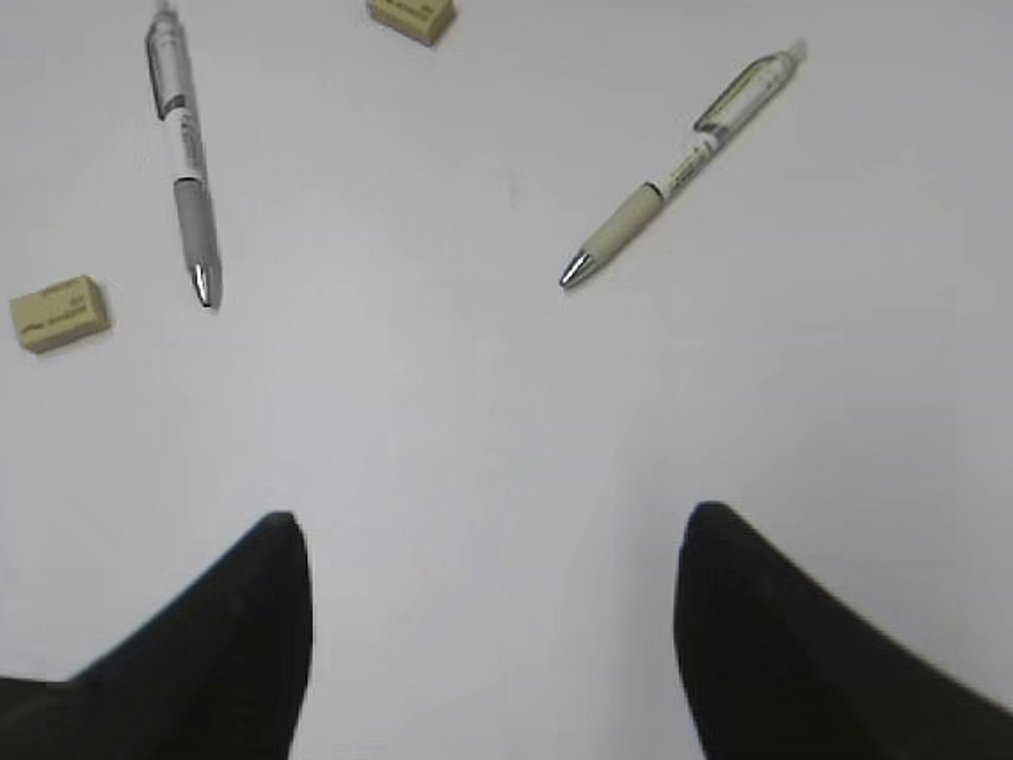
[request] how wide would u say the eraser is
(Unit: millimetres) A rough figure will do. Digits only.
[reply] 23
